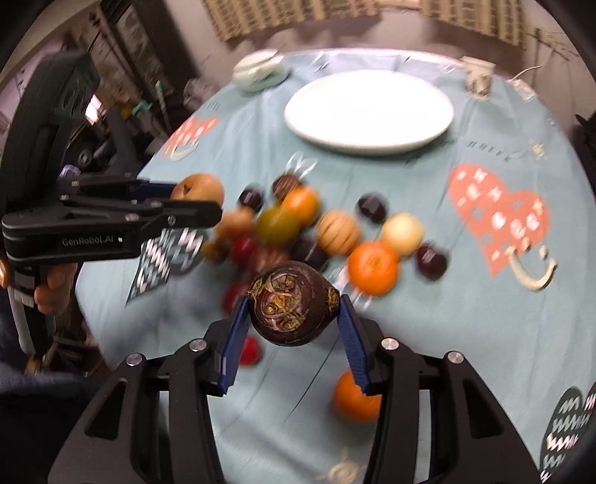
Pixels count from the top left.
(1) Depth check: is point (474, 191) in front of point (159, 293) from the camera's point of view?
Solution: Yes
(2) How far are point (474, 191) and point (159, 293) from each other?
Solution: 16 in
(3) Depth difference? point (260, 102) vs. point (397, 301).
Solution: 9 in
(4) Estimate the real-world distance between point (397, 301) and point (211, 66).
Solution: 68 in
(5) Which is the far one, point (196, 326) or point (211, 66)?
Solution: Point (211, 66)
(6) Can you estimate how far point (260, 102) is from point (141, 255)?
Solution: 15 in
